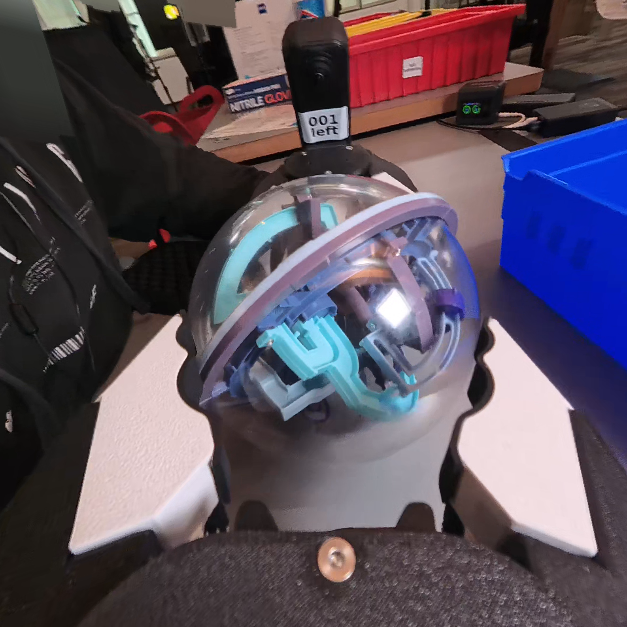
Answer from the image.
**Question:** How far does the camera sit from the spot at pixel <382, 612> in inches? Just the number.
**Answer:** 1.6

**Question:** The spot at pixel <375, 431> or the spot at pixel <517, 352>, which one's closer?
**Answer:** spot at pixel <517, 352>

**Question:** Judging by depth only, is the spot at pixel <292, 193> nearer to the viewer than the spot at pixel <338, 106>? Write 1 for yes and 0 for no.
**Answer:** 1

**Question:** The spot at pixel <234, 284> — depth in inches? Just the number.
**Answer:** 5.2

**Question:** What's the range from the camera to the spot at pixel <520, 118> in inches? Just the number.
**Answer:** 22.9

